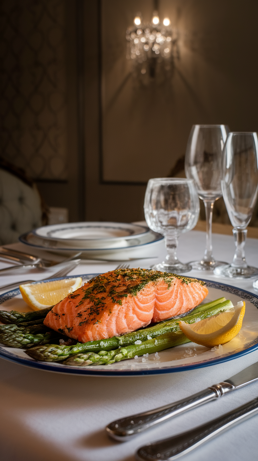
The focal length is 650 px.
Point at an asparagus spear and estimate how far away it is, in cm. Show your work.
Position in the image: (127, 338)
Edges: (31, 357), (231, 305)
Size in pixels = √((231 - 31)² + (357 - 305)²) = 207 px
Real size ≈ 20.2 cm
Distance from the camera = focal length · real size / size in pixels = 650 · 20.2 / 207 = 63.4 cm
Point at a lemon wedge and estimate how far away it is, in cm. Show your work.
Position in the image: (215, 327)
Edges: (187, 337), (244, 314)
Size in pixels = √((244 - 187)² + (337 - 314)²) = 61 px
Real size ≈ 5.9 cm
Distance from the camera = focal length · real size / size in pixels = 650 · 5.9 / 61 = 62.9 cm
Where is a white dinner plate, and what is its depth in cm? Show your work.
Position in the image: (108, 252)
Edges: (20, 240), (158, 243)
Size in pixels = √((158 - 20)² + (243 - 240)²) = 138 px
Real size ≈ 22.2 cm
Distance from the camera = focal length · real size / size in pixels = 650 · 22.2 / 138 = 104.6 cm
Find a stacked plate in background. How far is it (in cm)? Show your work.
Position in the image: (97, 239)
Edges: (20, 237), (159, 242)
Size in pixels = √((159 - 20)² + (242 - 237)²) = 139 px
Real size ≈ 23.0 cm
Distance from the camera = focal length · real size / size in pixels = 650 · 23.0 / 139 = 107.6 cm
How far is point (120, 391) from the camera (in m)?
0.590
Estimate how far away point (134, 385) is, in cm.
59.9
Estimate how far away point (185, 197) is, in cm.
91.3
